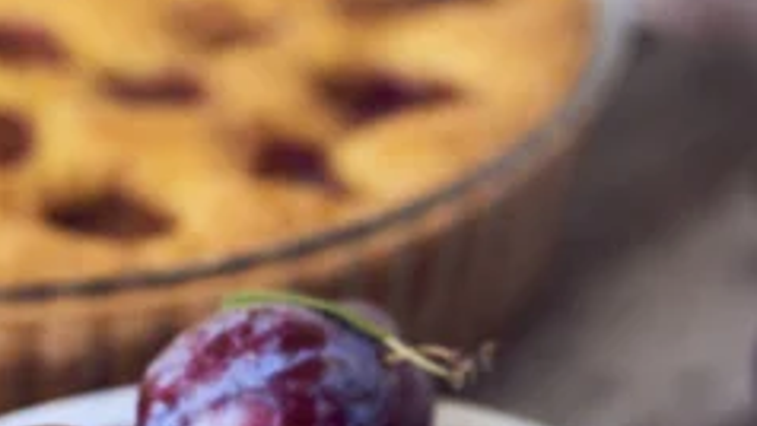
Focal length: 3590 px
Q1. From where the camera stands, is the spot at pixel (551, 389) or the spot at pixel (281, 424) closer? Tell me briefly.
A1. The spot at pixel (281, 424) is closest.

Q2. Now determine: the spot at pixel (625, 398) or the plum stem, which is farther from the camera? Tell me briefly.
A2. the spot at pixel (625, 398)

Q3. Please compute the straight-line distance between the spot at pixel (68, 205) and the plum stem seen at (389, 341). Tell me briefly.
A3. Somewhere around 210 millimeters.

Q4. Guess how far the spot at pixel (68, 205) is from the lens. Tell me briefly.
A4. About 837 millimeters.

